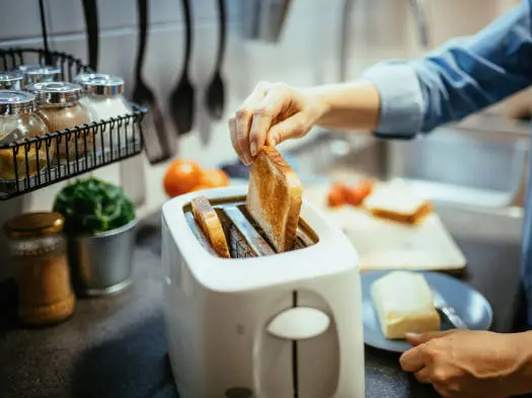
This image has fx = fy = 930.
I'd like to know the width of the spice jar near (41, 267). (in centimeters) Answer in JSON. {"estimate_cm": 5.6}
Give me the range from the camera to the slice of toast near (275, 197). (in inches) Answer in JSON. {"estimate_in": 34.6}
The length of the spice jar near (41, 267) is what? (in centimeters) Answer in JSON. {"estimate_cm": 12.0}
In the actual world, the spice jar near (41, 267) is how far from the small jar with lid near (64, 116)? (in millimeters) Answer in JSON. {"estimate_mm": 168}
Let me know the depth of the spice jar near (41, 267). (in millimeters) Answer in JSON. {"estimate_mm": 986}
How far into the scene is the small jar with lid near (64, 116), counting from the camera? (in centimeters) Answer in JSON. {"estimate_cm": 93.6}
